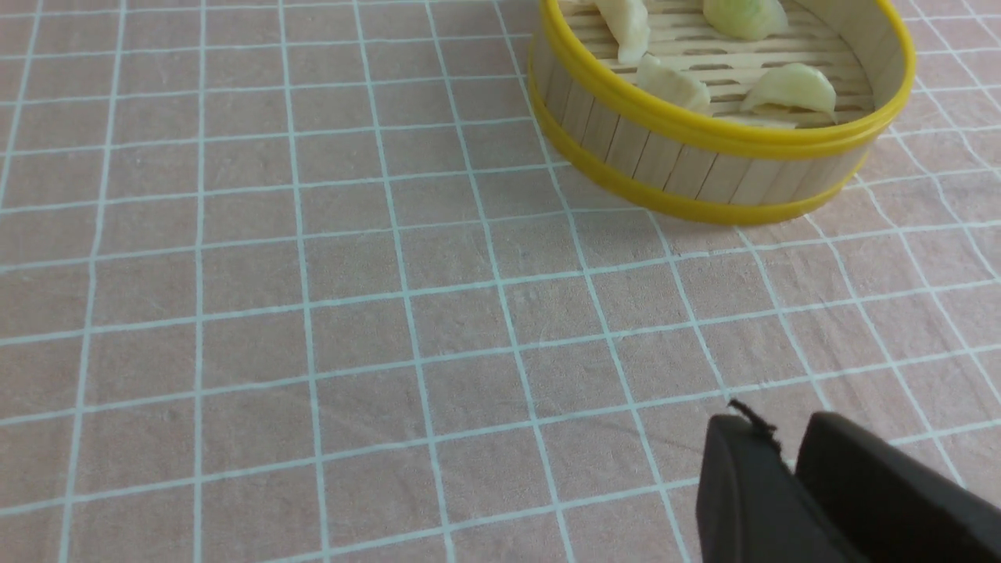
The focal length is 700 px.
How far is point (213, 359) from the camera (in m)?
0.329
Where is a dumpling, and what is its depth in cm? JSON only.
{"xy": [791, 83], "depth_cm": 43.0}
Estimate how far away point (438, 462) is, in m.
0.315
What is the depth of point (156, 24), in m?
0.456
